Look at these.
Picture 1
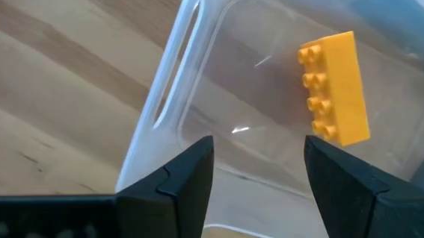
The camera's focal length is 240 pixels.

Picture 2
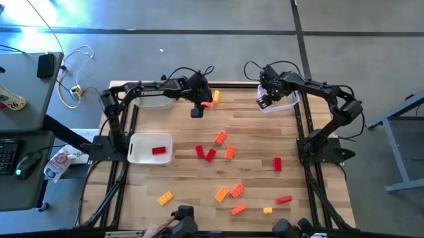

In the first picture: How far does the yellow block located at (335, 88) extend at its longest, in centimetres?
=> 6.4 cm
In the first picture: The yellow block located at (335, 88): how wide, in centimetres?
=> 3.3 cm
